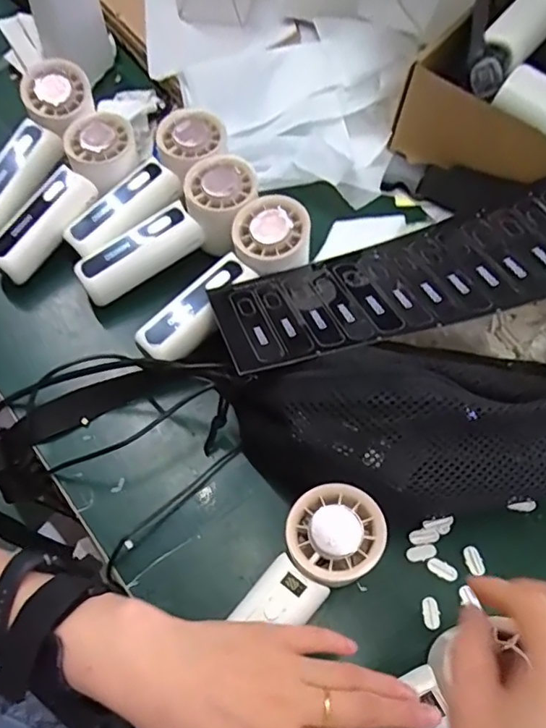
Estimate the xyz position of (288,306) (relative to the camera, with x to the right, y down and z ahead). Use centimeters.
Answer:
(0.9, -3.1, 39.1)

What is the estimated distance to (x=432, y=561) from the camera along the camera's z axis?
0.350 m

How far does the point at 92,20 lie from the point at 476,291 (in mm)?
448

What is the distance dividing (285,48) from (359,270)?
284mm

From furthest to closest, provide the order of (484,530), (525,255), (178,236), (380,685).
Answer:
(178,236), (525,255), (484,530), (380,685)

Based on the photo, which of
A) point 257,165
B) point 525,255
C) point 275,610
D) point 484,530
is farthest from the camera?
point 257,165

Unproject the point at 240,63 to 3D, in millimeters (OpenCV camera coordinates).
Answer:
(-34, -262, 580)

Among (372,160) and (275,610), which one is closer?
(275,610)

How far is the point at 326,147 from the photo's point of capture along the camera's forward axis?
543mm

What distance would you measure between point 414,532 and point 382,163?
0.344 metres

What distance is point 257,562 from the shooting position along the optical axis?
341 millimetres

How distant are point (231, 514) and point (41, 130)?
36.9 cm

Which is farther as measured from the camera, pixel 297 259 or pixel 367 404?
pixel 297 259

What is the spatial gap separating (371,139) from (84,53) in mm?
303

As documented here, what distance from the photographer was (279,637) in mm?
255

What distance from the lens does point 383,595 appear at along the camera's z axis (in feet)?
1.107

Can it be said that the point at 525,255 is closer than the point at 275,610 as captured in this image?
No

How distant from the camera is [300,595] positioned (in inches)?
11.81

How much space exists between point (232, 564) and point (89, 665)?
0.131m

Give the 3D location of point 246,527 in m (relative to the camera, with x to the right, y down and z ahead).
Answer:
(-0.018, 0.117, 0.356)

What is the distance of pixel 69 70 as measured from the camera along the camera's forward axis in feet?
1.666

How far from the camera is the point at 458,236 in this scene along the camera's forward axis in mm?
435

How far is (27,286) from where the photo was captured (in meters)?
0.463
